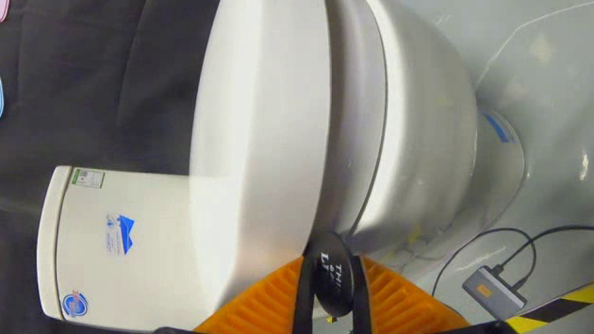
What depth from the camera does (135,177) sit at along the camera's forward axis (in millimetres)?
544

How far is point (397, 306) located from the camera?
98 mm

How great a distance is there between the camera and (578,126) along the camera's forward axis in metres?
0.322

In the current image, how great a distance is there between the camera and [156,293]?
408 mm

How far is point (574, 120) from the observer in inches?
12.90

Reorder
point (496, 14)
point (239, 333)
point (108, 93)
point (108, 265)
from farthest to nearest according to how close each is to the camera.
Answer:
point (108, 93) → point (496, 14) → point (108, 265) → point (239, 333)

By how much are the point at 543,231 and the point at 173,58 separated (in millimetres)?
1020

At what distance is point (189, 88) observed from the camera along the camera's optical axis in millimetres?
910

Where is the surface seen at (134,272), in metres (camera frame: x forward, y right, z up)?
(0.420, -0.272, -0.208)

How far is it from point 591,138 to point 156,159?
1271 mm

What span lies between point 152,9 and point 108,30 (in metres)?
0.147

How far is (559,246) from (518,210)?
4.63 inches

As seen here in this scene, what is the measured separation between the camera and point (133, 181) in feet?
1.760

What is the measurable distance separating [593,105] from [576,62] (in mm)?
92

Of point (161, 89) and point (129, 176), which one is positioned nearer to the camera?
point (129, 176)

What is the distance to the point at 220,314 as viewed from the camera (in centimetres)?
10.0

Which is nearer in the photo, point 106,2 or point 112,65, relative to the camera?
point 106,2

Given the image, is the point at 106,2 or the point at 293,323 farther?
the point at 106,2

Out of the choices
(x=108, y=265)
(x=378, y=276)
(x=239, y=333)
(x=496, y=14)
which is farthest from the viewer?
(x=496, y=14)

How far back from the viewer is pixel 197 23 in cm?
74.7

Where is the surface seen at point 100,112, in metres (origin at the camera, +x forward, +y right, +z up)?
(0.833, -0.658, 0.172)

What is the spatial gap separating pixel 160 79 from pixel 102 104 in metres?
0.227

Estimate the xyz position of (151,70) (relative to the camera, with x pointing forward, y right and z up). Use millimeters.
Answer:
(805, -455, 315)
